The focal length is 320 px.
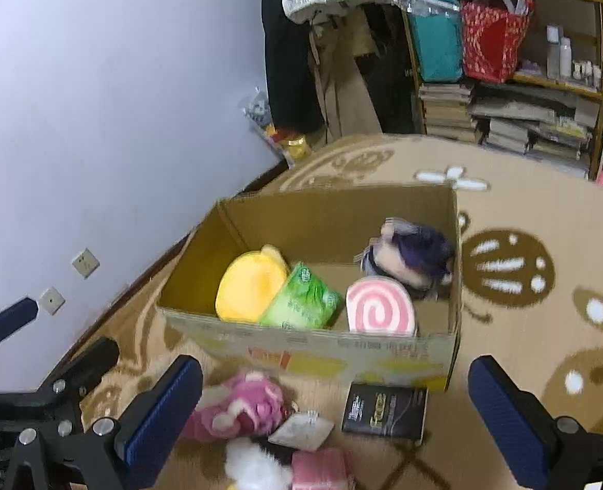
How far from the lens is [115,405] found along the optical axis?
308mm

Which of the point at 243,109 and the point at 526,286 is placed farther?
the point at 243,109

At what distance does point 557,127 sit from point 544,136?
6.0cm

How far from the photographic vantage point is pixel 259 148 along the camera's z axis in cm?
134.4

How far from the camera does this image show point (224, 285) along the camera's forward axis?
32.1cm

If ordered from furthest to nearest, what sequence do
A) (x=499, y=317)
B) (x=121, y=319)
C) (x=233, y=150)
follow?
(x=233, y=150) > (x=121, y=319) > (x=499, y=317)

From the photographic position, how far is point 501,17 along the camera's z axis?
58.6cm

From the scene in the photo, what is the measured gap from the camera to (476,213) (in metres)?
0.353

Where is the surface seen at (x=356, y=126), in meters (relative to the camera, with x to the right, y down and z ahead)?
(0.202, -0.461, 1.161)

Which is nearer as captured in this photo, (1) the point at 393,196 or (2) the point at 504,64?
(1) the point at 393,196

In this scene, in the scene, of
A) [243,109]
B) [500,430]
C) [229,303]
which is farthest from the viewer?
[243,109]

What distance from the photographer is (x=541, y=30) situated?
0.645 metres

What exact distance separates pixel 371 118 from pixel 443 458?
114.1 cm

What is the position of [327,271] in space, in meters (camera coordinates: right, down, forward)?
(0.029, 0.030, 0.361)

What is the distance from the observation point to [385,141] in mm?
598

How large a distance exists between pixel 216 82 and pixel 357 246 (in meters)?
1.076

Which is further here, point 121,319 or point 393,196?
point 121,319

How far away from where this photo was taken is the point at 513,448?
57 mm

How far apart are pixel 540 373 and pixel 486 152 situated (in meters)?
0.393

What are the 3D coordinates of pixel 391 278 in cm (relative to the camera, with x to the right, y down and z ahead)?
(7.7, 2.8, 26.3)

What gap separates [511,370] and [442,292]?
97 millimetres

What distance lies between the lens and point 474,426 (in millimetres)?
194

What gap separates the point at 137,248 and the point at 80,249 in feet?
0.793
